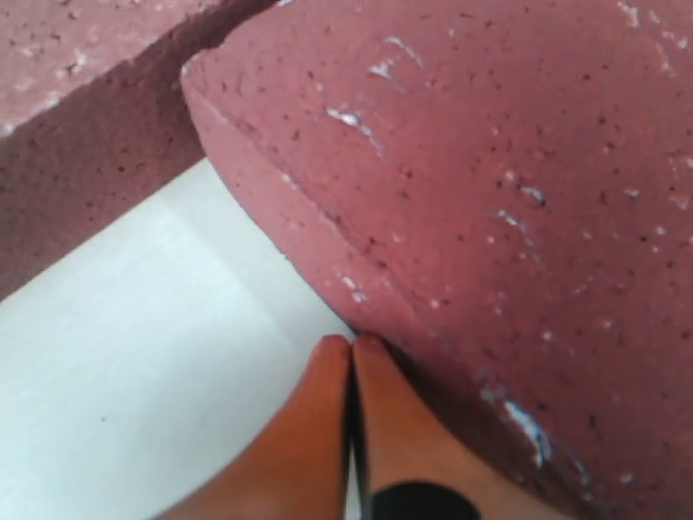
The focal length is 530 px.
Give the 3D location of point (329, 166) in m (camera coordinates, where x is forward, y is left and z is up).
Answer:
(0.099, 0.003, 0.013)

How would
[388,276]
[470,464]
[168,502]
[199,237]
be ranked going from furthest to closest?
[199,237] → [168,502] → [388,276] → [470,464]

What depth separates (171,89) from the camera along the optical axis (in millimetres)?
120

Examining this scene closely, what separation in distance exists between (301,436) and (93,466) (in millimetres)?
73

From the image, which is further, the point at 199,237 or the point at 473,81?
the point at 199,237

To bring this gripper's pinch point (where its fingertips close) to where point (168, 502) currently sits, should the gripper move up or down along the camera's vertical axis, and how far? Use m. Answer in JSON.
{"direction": "down", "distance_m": 0.029}

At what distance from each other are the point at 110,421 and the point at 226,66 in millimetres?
86

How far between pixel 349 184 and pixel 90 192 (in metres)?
0.068

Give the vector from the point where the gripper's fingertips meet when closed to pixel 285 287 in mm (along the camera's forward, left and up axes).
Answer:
(22, 18, 18)

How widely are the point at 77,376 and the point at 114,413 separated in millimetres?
13

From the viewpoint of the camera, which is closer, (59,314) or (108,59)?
(108,59)

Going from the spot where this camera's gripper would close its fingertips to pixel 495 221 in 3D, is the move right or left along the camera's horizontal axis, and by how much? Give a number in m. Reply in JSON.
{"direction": "right", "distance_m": 0.026}

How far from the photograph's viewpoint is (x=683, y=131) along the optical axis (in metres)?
0.110

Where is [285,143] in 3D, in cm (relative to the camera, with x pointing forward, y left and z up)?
(10.0, 1.1, 1.7)

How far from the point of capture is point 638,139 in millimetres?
108

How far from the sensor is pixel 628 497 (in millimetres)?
84

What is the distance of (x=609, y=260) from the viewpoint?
0.320ft

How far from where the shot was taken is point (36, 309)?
0.441 feet

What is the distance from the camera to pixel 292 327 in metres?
0.138

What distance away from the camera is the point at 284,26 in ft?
0.358

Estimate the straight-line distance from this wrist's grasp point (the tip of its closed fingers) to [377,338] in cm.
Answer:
1.4

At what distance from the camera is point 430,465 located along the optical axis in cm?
6.9

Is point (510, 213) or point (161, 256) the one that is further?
point (161, 256)

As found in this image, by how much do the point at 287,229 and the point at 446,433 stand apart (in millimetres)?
56

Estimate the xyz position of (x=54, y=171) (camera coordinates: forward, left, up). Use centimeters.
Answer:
(11.4, 6.1, 1.4)

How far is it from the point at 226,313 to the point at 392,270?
6.1cm

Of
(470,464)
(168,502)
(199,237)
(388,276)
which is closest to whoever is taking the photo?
(470,464)
